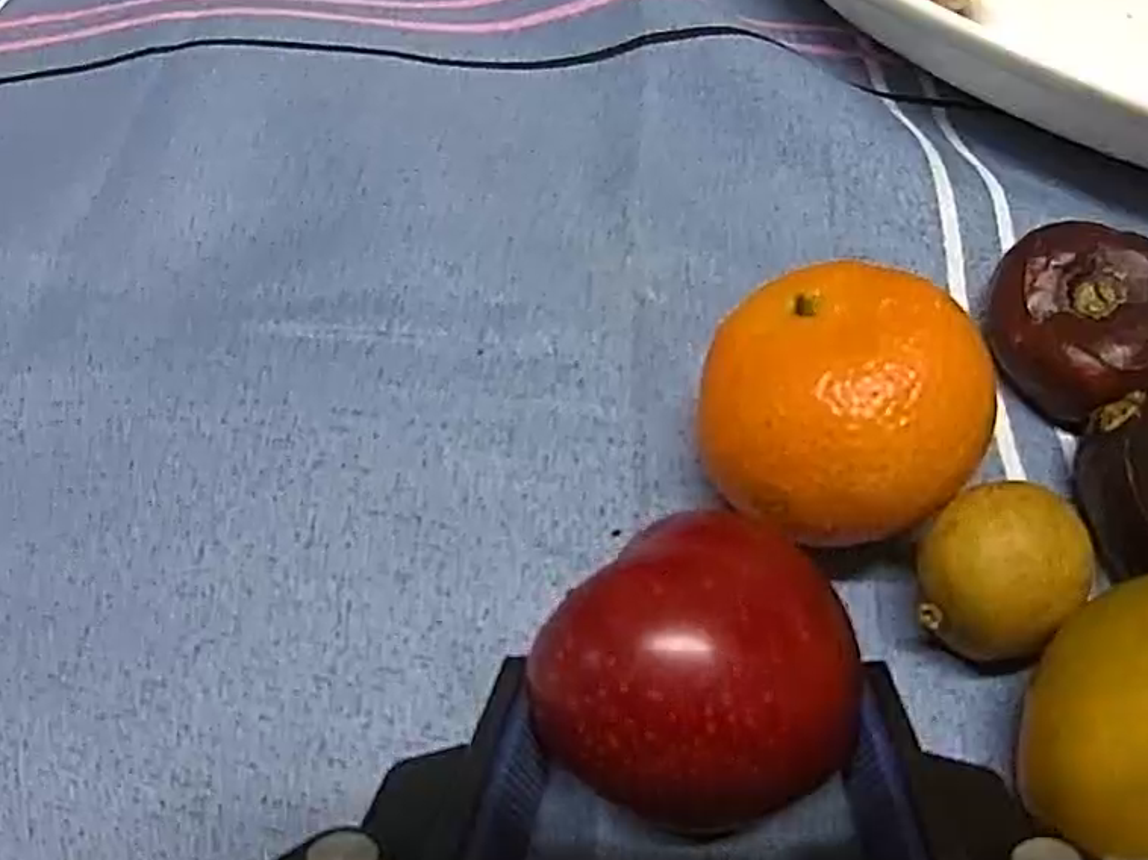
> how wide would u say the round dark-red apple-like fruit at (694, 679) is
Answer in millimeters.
About 36 mm.
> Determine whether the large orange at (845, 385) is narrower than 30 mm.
Nope.
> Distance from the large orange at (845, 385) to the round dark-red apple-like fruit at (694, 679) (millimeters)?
About 47 mm.
